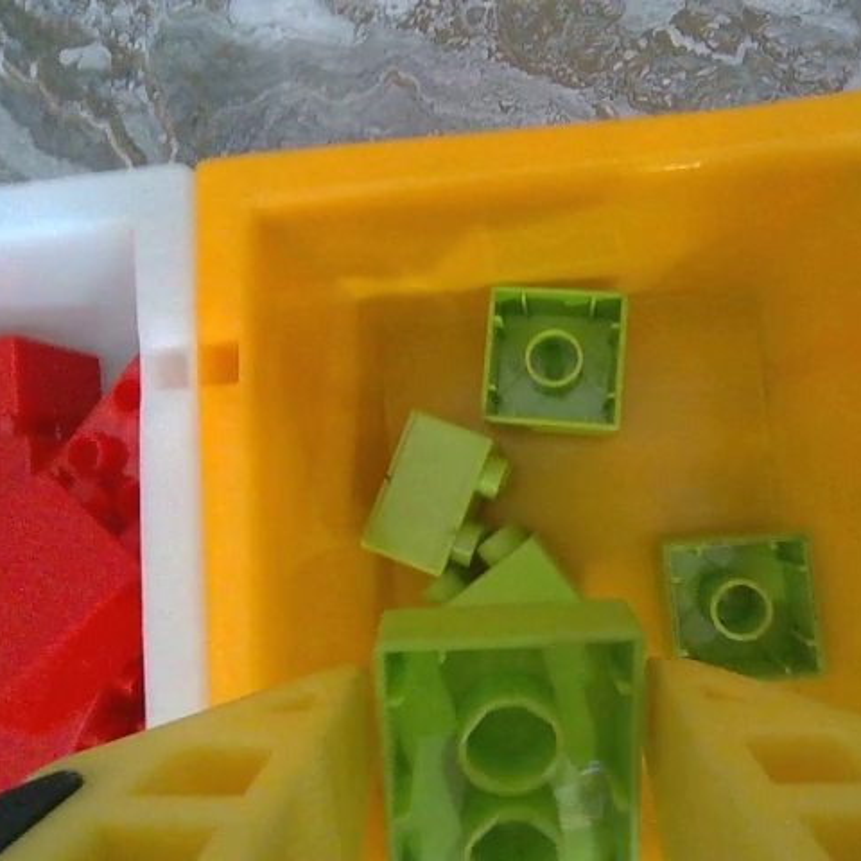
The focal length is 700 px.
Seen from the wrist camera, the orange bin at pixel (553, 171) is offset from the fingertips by 0.3 in right.
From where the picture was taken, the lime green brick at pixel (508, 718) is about 3.6 in away.
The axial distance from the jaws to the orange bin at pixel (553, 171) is 1.9 in.
